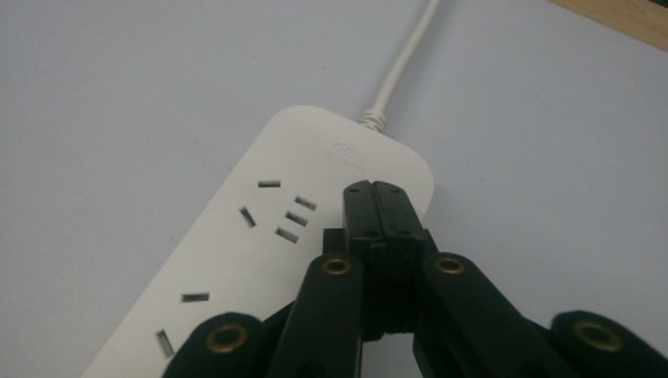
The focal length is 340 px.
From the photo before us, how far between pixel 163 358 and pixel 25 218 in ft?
0.303

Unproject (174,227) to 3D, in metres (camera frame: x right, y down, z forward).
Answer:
(-0.065, 0.016, 0.138)

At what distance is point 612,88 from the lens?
204mm

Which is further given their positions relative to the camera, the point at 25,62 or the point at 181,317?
the point at 25,62

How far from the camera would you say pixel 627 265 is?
154mm

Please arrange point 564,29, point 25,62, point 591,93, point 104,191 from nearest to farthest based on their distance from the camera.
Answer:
point 104,191, point 25,62, point 591,93, point 564,29

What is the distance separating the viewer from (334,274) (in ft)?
0.219

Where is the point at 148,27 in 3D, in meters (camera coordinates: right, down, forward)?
(-0.101, -0.088, 0.186)

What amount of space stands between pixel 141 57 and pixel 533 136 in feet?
0.688

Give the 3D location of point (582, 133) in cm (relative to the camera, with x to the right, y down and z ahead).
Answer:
(13.6, -3.0, 18.6)

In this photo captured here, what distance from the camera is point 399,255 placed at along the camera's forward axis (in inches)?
2.83

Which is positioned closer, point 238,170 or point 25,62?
point 238,170

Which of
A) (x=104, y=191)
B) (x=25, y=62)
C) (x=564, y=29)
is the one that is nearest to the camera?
(x=104, y=191)

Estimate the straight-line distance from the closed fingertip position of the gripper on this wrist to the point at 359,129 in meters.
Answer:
0.035

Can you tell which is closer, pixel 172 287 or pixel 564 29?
pixel 172 287

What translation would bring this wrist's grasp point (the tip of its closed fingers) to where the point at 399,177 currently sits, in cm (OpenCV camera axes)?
(1.5, -1.1, 1.2)

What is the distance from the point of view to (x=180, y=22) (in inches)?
7.48

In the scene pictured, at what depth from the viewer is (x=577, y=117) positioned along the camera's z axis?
191 millimetres

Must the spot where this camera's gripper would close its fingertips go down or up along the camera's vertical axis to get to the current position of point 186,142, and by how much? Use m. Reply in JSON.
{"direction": "up", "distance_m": 0.028}

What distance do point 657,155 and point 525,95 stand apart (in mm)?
77

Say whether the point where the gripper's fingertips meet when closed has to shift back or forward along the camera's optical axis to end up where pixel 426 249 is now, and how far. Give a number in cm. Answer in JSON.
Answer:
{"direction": "back", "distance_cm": 3.9}

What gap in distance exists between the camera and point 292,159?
12.3 centimetres

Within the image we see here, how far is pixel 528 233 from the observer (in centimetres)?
15.5

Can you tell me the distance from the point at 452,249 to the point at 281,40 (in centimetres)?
14.4

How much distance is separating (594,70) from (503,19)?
6.4 centimetres

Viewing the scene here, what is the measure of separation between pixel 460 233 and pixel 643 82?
6.73 inches

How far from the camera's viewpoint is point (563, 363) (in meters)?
0.047
